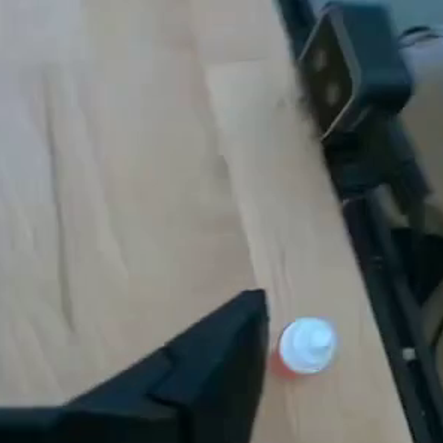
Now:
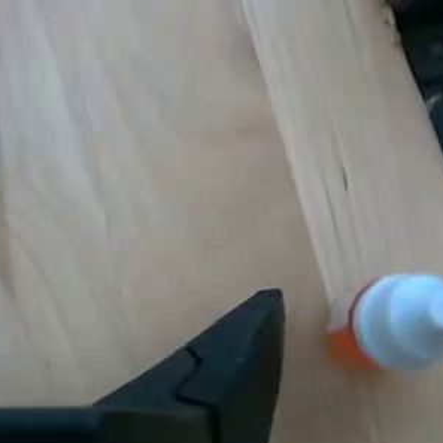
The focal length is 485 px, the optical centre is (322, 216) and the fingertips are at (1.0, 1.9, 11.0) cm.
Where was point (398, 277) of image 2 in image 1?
[303, 319]
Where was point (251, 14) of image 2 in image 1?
[227, 145]
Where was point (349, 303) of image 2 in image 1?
[279, 334]
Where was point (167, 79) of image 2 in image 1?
[170, 192]
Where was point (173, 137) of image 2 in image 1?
[173, 230]
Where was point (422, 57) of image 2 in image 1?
[340, 172]
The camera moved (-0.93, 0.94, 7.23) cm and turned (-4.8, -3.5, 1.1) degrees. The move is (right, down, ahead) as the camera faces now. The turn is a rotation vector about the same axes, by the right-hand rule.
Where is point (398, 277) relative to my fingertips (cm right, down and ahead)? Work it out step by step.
In image 1: (303, 319)
Lens distortion: small
Corrected for the turn = (303, 319) rotated by (4.8, 3.5, -1.1) degrees = (334, 277)
Shift in x = 334 − 398 = -64 px
Pixels from centre = 334 − 322 = 12 px
Depth = (focal length × move right − pixels from centre × move ahead) ÷ shift = (485 × (-0.93) − 12 × 7.23) ÷ (-64) = (-451.05 − 86.76) ÷ (-64) = -537.81 ÷ (-64) = 8.4 cm
Right of the camera = (x − centre x) × depth ÷ focal length = (398 − 322) × 8.4 ÷ 485 = 1.3 cm
Down from the camera = (y − centre y) × depth ÷ focal length = (277 − 216) × 8.4 ÷ 485 = 1.1 cm
Offset = (right, down, depth) − fingertips = (1.3, 1.1, 8.4) − (1.0, 1.9, 11.0) = (0.3, -0.8, -2.6) cm
If I closed now, would that point be between the fingertips? maybe
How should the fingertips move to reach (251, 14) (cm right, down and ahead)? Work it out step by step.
In image 1: (227, 145)
Lens distortion: small
Corrected for the turn = (227, 145) rotated by (4.8, 3.5, -1.1) degrees = (254, 105)
Shift in y = 105 − 14 = 91 px
Pixels from centre = 105 − 216 = -111 px
Depth = (focal length × move down − pixels from centre × move ahead) ÷ shift = (485 × 0.94 − (-111) × 7.23) ÷ 91 = (455.9 − (-802.53)) ÷ 91 = 1258.43 ÷ 91 = 13.8 cm
Right of the camera = (x − centre x) × depth ÷ focal length = (251 − 322) × 13.8 ÷ 485 = -2.0 cm
Down from the camera = (y − centre y) × depth ÷ focal length = (14 − 216) × 13.8 ÷ 485 = -5.7 cm
Offset = (right, down, depth) − fingertips = (-2.0, -5.7, 13.8) − (1.0, 1.9, 11.0) = (-3.0, -7.6, 2.8) cm
If I closed now, would that point be between the fingertips? no
